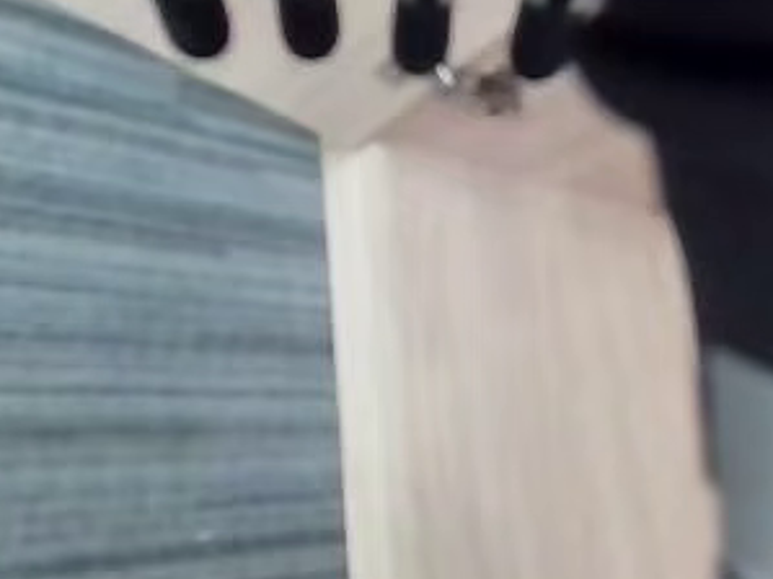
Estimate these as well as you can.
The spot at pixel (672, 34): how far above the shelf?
Relative to the shelf, the height of the spot at pixel (672, 34) is 15.8 inches.
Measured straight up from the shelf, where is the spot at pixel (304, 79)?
The spot at pixel (304, 79) is 1.3 inches above the shelf.
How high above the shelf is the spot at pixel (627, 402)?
Relative to the shelf, the height of the spot at pixel (627, 402) is 0.0 inches.
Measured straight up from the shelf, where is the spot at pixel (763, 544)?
Relative to the shelf, the height of the spot at pixel (763, 544) is 15.4 inches.
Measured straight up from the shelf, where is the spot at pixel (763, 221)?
Relative to the shelf, the height of the spot at pixel (763, 221) is 15.8 inches.
